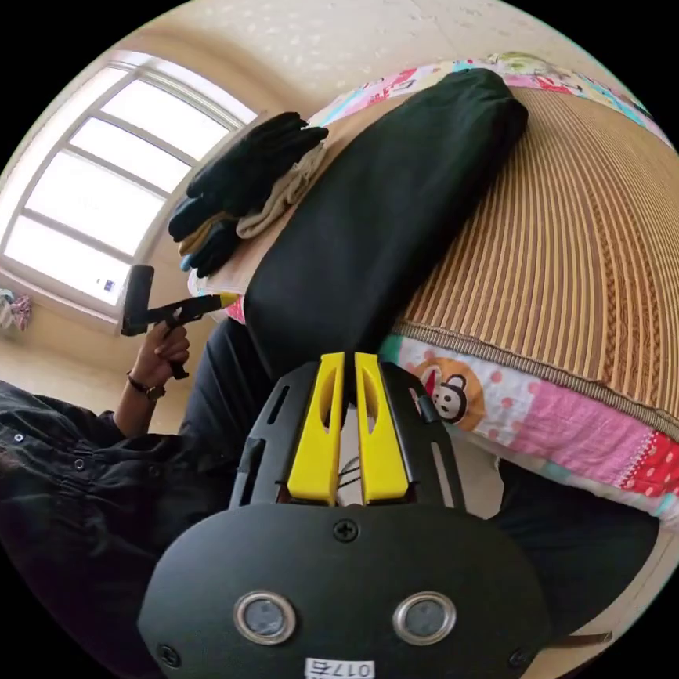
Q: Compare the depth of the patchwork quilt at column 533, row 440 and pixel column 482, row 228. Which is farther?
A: pixel column 482, row 228
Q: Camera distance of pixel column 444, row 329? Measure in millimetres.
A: 161 millimetres
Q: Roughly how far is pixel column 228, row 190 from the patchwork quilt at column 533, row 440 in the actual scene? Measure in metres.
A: 0.664 metres
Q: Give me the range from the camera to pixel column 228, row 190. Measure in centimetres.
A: 42.0 centimetres
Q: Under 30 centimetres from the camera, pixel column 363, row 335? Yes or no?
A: yes
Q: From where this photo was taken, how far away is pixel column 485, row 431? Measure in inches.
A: 5.3 inches
